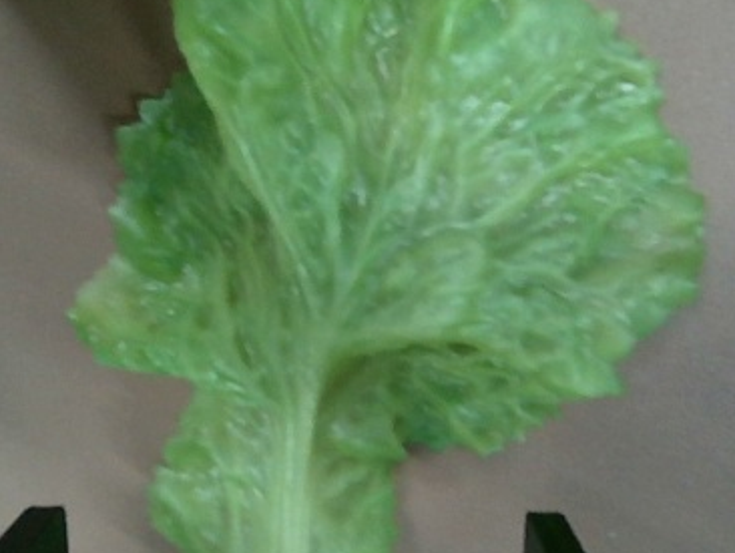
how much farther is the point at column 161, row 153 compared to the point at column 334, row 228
21 mm
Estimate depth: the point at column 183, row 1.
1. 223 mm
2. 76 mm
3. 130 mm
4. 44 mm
3
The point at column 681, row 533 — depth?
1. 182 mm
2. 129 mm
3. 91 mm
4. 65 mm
1
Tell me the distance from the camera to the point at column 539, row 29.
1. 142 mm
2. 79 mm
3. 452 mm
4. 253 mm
1
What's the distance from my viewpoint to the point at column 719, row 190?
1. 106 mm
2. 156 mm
2
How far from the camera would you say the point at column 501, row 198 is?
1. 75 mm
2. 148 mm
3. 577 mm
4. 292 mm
2
